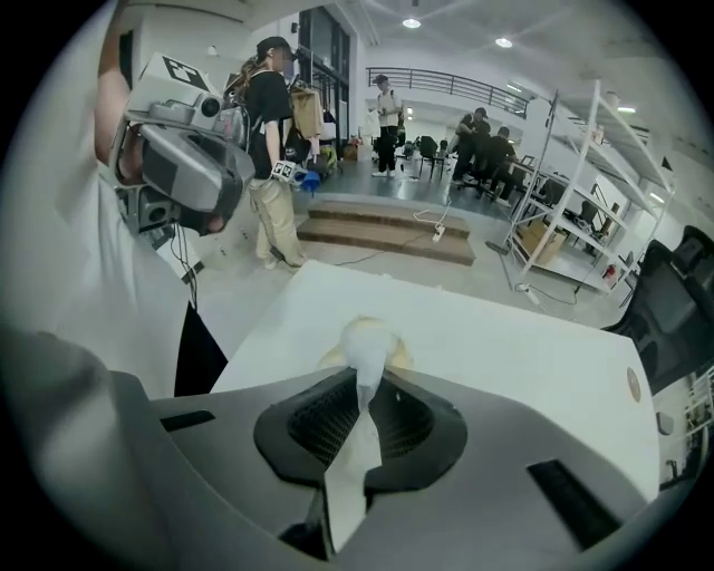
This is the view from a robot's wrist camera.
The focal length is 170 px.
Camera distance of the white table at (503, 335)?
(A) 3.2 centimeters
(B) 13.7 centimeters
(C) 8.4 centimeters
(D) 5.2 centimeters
(B) 13.7 centimeters
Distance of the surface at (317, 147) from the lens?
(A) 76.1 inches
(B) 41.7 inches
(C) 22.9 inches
(A) 76.1 inches
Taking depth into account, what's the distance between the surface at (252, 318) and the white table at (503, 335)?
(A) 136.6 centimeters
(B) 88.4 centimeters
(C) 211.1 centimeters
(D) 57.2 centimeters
(A) 136.6 centimeters
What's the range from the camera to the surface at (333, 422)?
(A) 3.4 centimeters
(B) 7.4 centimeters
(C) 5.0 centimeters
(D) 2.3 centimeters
(B) 7.4 centimeters
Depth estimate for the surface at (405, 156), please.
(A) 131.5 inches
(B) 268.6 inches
(A) 131.5 inches
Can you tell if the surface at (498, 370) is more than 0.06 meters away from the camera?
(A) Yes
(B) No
(A) Yes
